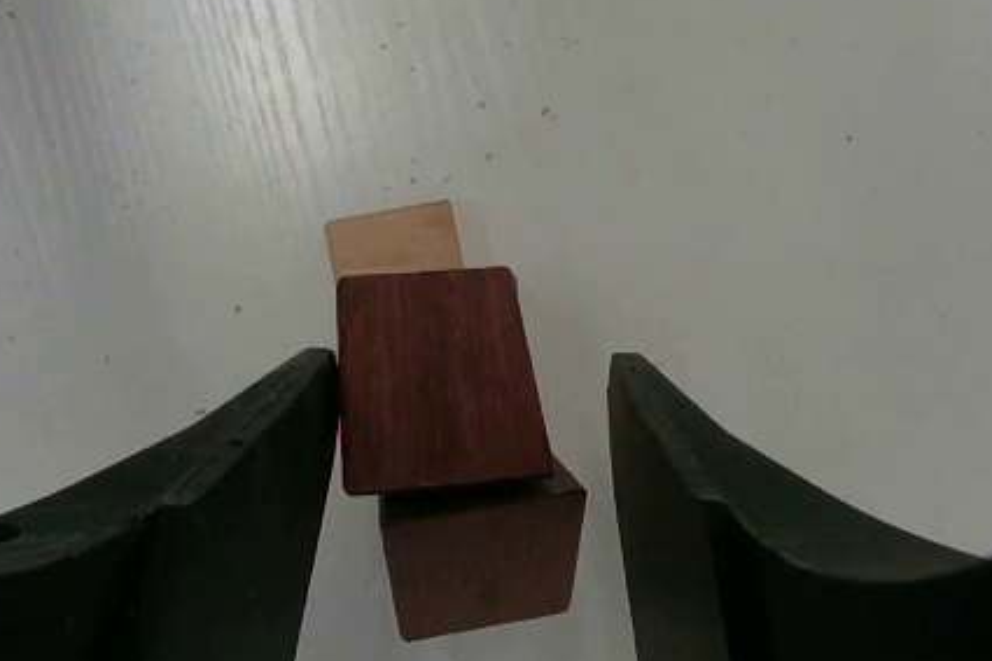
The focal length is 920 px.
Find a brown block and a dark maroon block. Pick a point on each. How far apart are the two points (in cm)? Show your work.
Brown block: at (486, 561), depth ~ 14.2 cm
Dark maroon block: at (435, 379), depth ~ 14.0 cm
Offset across the image ~ 3.0 cm
Depth offset = 14.2 - 14.0 = 0.2 cm
Straight-line distance = sqrt(offset across the image**2 + depth offset**2) = sqrt(3.0**2 + 0.2**2) = 3.0 cm
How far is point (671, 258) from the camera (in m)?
0.237
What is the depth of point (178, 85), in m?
0.219
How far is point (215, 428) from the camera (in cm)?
10.7
